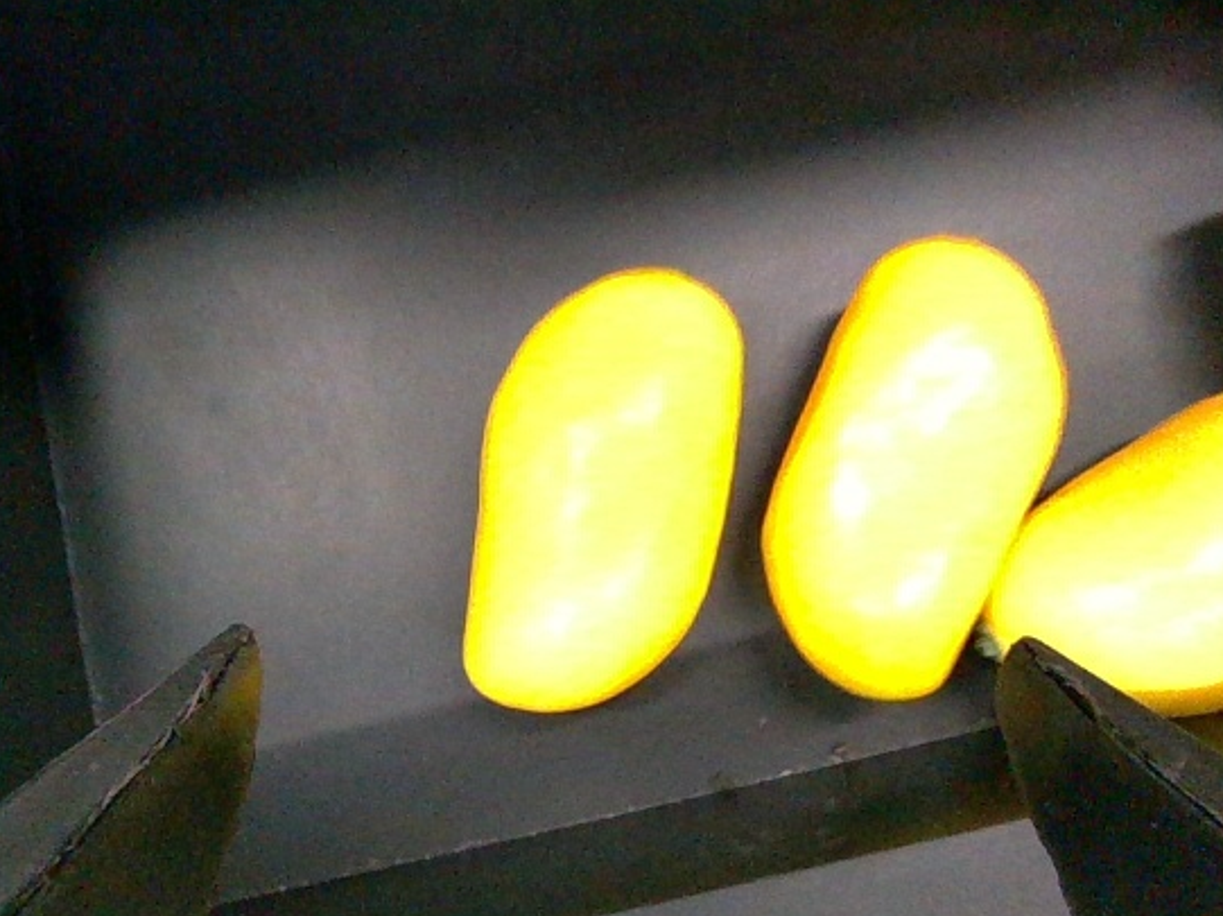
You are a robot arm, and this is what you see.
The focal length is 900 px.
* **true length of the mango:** 9 centimeters
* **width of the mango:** 5 centimeters
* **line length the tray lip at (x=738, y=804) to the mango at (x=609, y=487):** 8 centimeters
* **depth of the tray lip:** 20 centimeters
